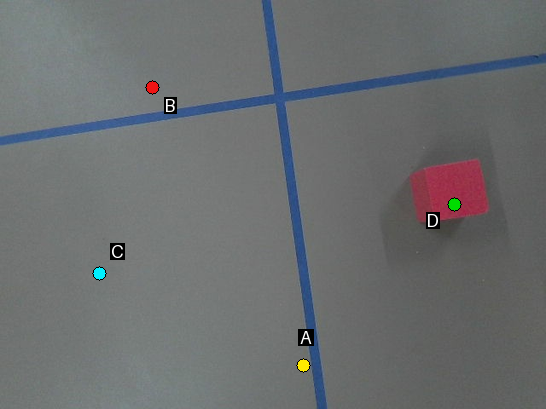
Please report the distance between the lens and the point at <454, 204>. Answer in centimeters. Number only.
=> 35.2
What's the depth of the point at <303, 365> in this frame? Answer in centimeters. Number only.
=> 41.0
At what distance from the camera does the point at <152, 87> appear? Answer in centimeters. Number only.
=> 43.1
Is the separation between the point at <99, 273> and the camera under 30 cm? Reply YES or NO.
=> NO
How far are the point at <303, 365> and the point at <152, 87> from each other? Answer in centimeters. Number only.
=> 33.7
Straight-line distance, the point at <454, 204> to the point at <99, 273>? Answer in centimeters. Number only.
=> 36.5
